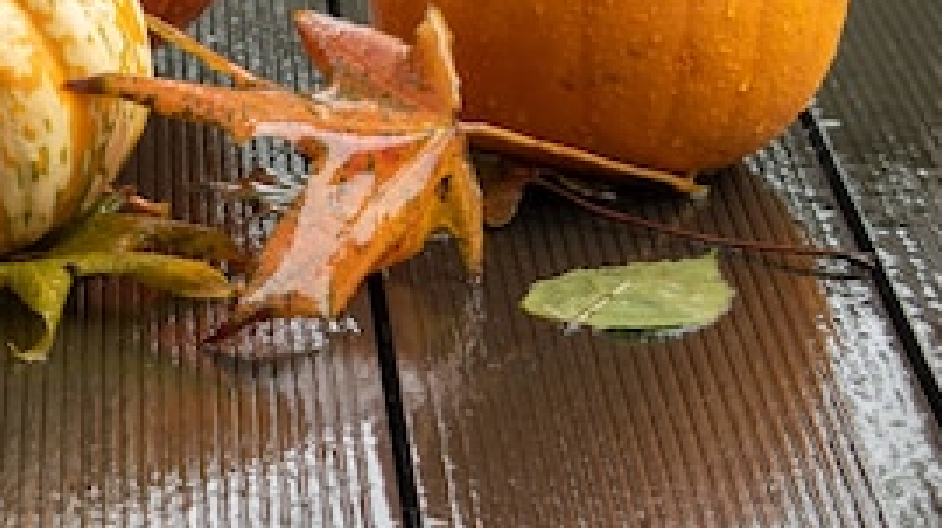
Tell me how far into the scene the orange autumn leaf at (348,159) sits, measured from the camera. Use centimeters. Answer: 121.9 centimeters.
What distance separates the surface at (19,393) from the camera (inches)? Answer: 46.7 inches.
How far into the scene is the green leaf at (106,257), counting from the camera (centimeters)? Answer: 122.9 centimeters.
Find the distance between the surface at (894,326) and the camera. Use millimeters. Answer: 1226 millimeters.
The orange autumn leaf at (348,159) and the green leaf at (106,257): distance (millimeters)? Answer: 74 millimeters.
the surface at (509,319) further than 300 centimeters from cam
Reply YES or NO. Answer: NO.
